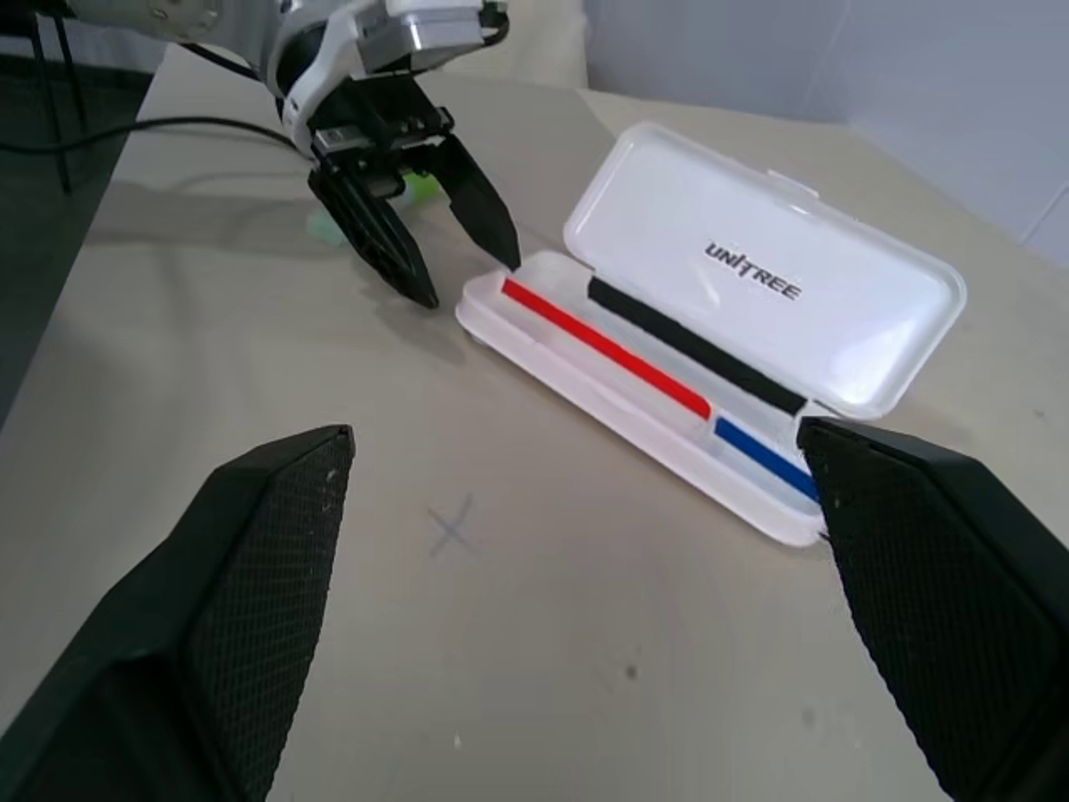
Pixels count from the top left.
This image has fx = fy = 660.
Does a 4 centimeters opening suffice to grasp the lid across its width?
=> No.
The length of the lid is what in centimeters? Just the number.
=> 20.2
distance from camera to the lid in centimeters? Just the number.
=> 34.1
